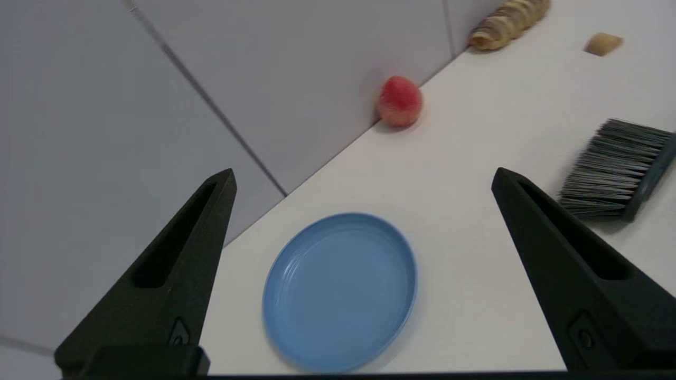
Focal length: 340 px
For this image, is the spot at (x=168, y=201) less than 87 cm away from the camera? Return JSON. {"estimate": true}
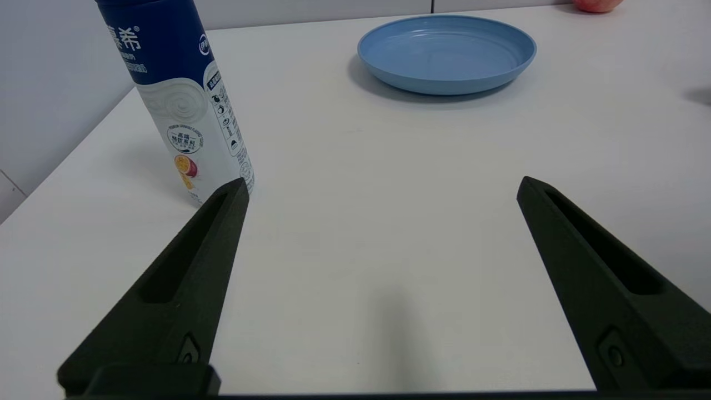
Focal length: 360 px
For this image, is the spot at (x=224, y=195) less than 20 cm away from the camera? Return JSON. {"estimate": true}
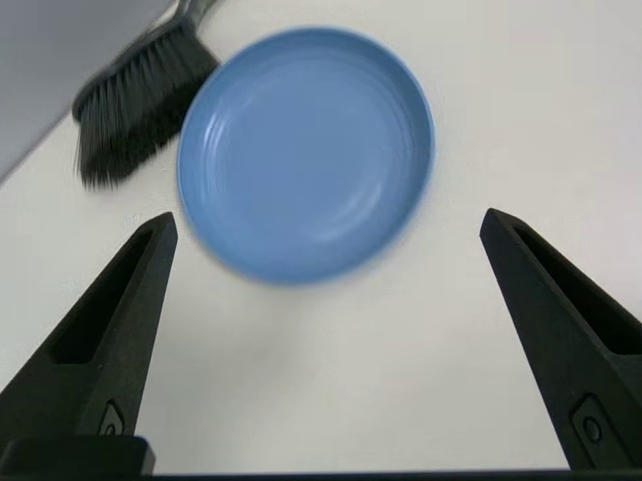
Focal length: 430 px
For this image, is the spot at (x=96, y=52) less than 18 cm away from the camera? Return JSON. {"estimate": false}
